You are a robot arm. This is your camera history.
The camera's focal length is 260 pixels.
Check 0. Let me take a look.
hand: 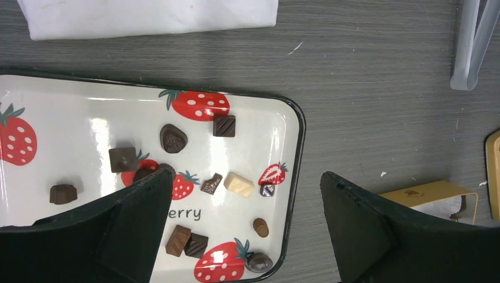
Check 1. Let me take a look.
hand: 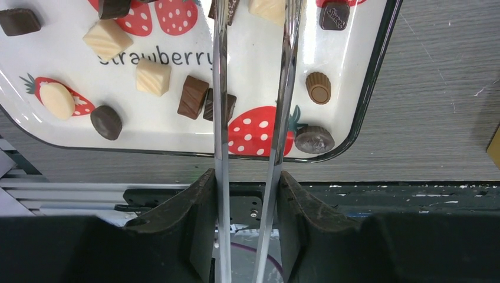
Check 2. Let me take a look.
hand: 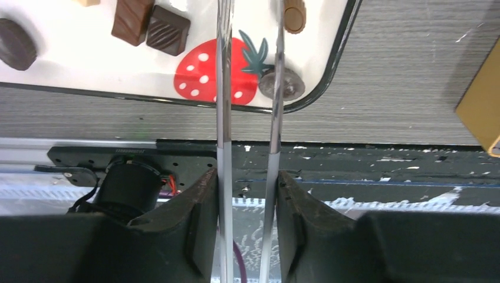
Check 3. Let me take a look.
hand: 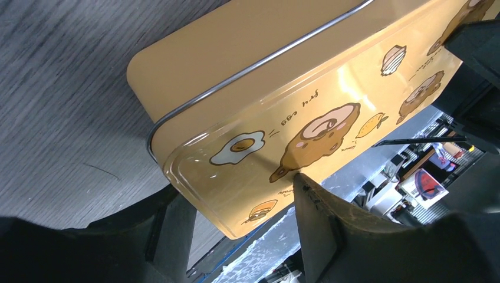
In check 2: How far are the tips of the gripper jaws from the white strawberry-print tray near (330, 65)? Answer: 0.108 metres.
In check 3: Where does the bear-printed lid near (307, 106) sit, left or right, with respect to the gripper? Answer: Right.
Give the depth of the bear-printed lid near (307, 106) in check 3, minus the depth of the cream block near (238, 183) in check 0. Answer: -0.226 metres.
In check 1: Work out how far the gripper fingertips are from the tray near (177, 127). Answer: 0.145 metres.
